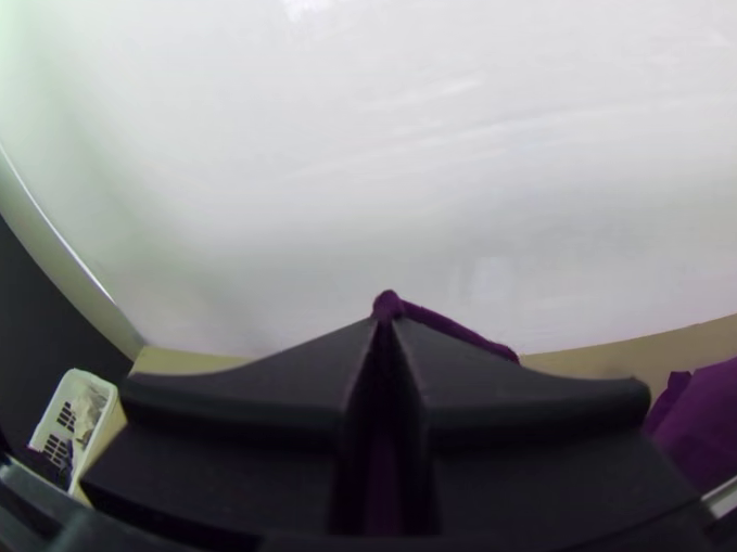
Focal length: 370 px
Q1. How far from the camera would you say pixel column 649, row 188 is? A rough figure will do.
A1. 34 cm

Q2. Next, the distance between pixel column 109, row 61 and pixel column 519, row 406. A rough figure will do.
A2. 62 cm

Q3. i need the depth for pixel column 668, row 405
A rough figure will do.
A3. 25 cm

